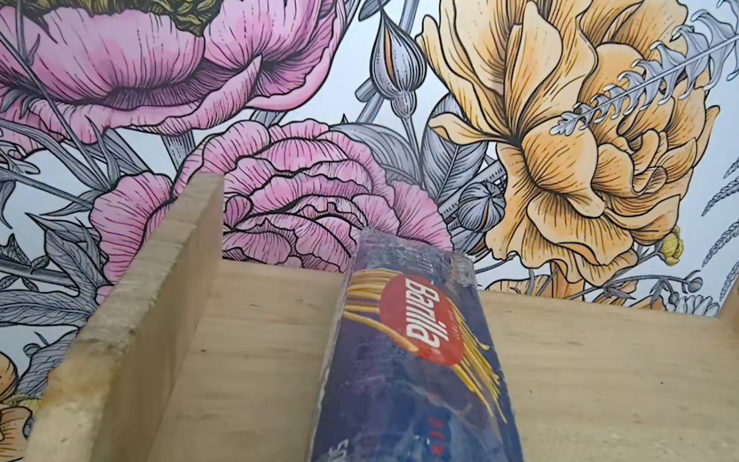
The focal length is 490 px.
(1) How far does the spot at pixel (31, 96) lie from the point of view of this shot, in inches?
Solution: 15.8 in.
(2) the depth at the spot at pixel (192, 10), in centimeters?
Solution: 39.9 cm.
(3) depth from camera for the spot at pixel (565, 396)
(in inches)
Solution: 9.6 in.
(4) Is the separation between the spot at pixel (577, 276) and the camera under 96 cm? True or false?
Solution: True.
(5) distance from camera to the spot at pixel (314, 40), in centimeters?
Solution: 41.8 cm.
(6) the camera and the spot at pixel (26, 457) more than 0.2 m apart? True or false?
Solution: False.
